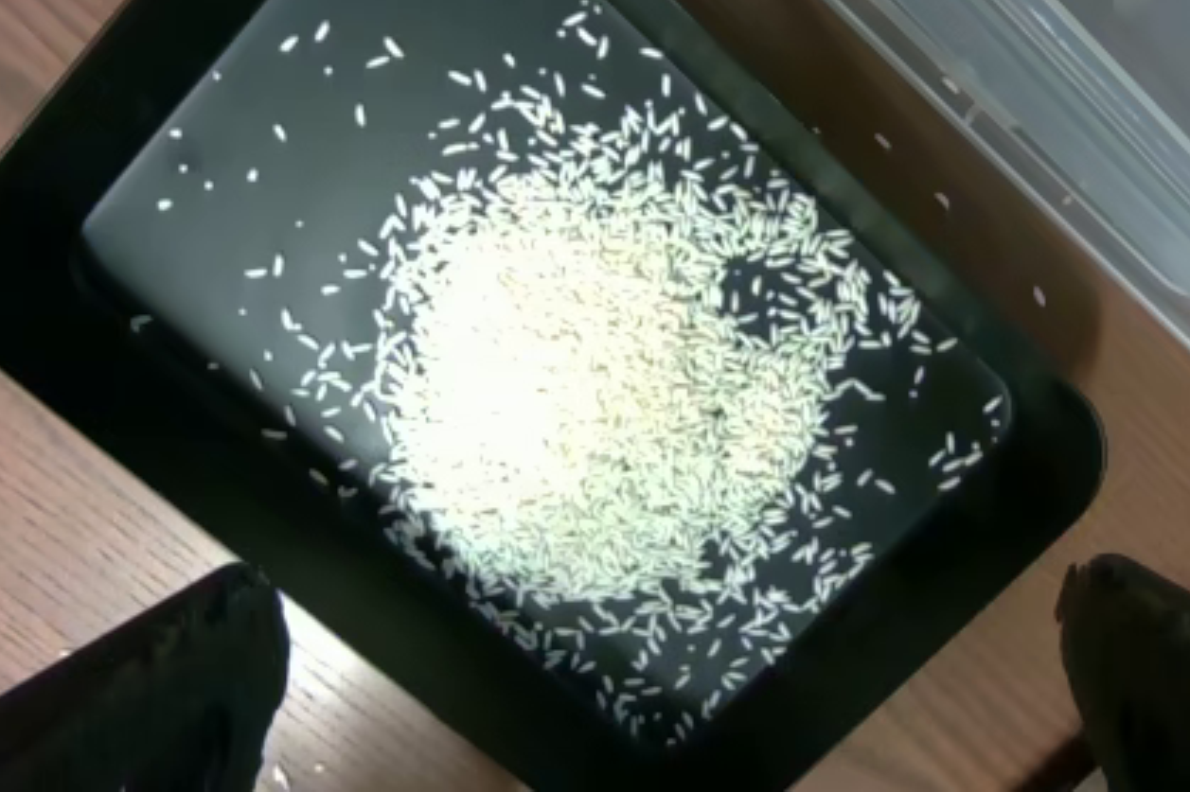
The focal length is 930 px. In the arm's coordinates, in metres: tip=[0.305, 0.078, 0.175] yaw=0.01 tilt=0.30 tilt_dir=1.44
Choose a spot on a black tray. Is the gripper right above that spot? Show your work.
Black tray: pixel (44, 305)
Spot straight below the gripper: (636, 301)
Gap right in the image ≈ -0.169 m
Gap up in the image ≈ 0.000 m
Image right, in the arm's axes = (cos(yaw), sin(yaw)) = (cos(0.01), sin(0.01)) = (1.000, 0.010)
Image up, in the arm's axes = (-sin(yaw), cos(yaw)) = (-0.010, 1.000)
Move = gap right × image right + gap up × image up = -0.169 × (1.000, 0.010) + 0.000 × (-0.010, 1.000) = (-0.169, -0.002) m
Goal = tip + move = (0.305, 0.078) + (-0.169, -0.002) = (0.136, 0.076) m
Length of the move = √((-0.169)² + (-0.002)²) = 0.169 m
Lined up (within 0.02 m)? 0.169 ≥ 0.02, so no
